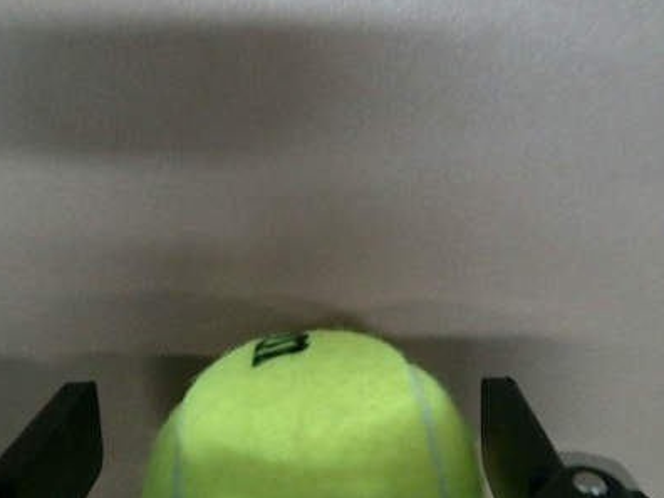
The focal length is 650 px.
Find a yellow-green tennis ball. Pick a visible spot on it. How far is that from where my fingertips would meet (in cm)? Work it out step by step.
Where the fingertips would meet: pixel (291, 394), depth ≈ 16.4 cm
Yellow-green tennis ball: pixel (314, 445), depth ≈ 12.4 cm
Forward = object depth − fingertip depth = 12.4 − 16.4 = -4.0 cm
Right of the fingertips ≈ 0.7 cm
Down from the fingertips ≈ -0.5 cm
Straight-line distance = √(forward² + right² + down²) = √((-4.0)² + 0.7² + (-0.5)²) = 4.1 cm
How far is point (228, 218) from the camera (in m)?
0.153
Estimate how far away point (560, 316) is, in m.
0.161
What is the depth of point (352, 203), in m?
0.153
